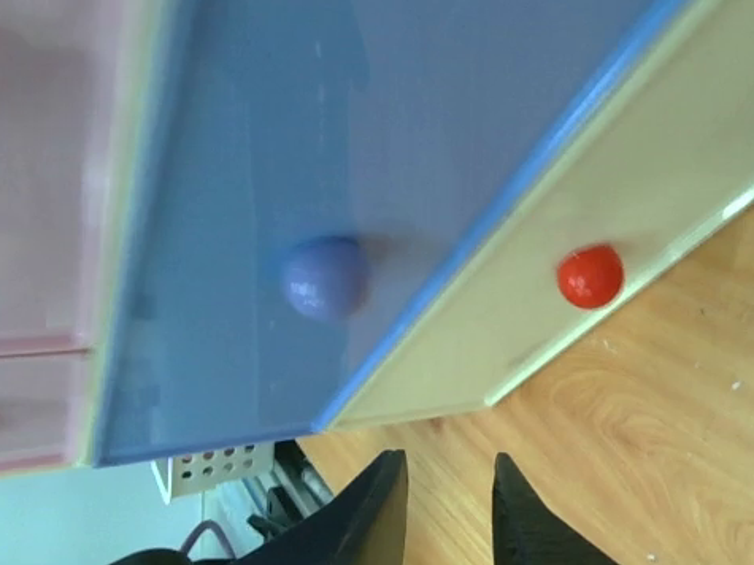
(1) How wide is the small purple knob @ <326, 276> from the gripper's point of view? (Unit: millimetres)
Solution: 18 millimeters.
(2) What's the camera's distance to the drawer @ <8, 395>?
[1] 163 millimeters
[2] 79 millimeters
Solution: 1
